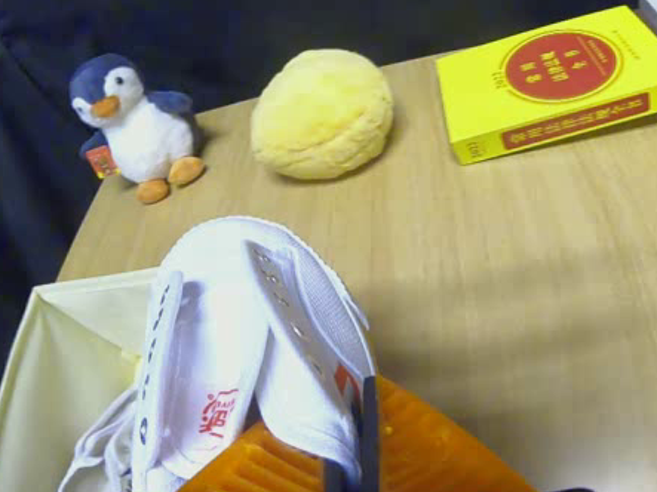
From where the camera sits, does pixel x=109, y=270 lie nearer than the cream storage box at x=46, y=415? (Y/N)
N
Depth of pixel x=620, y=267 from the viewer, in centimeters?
~36.5 centimeters
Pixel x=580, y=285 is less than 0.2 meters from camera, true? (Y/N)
N
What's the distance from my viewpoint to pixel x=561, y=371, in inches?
~13.3 inches
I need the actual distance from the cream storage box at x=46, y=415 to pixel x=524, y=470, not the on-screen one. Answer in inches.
~14.3 inches
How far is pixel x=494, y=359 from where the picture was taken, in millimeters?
~364 millimeters
